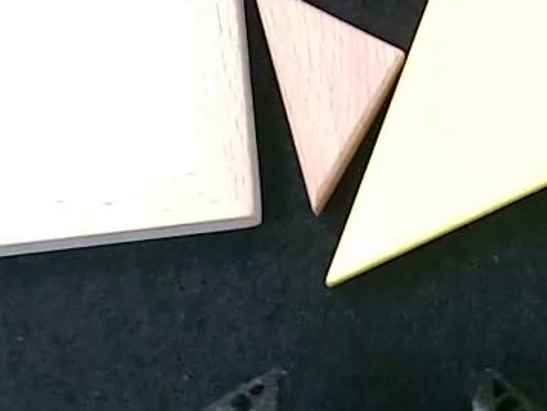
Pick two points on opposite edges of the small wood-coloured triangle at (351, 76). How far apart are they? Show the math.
Actual size: about 2.4 cm
Edges: (282, 95), (402, 63)
Apparent size = sqrt((402 - 282)^2 + (95 - 63)^2) = 124 px
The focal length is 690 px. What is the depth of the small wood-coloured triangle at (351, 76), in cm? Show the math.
Distance from the camera = focal length * actual size / apparent size = 690 * 2.4 / 124 = 13.4 cm
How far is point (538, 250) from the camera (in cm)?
13.3
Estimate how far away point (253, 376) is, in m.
0.134
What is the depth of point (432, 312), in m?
0.133
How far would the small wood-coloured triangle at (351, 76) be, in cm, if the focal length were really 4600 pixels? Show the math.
Distance from the camera = focal length * actual size / apparent size = 4600 * 2.4 / 124 = 89.0 cm
